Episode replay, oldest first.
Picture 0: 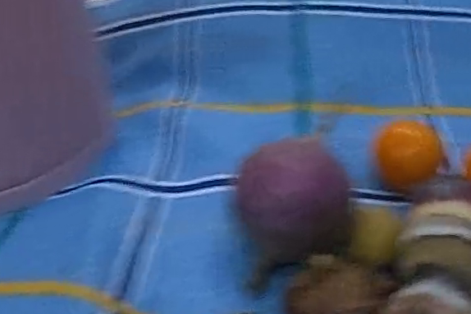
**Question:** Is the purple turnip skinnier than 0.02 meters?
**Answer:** No.

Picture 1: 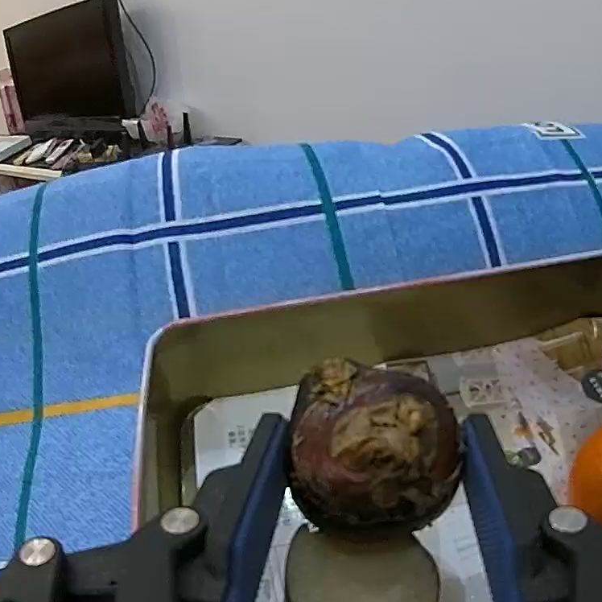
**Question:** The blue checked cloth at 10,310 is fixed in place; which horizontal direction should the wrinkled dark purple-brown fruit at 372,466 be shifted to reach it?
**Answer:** Left.

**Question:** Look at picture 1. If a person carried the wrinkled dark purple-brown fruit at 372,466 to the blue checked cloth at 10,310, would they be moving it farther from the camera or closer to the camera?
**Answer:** Farther.

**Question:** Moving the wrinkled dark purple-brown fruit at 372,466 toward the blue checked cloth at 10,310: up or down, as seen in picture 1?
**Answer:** Up.

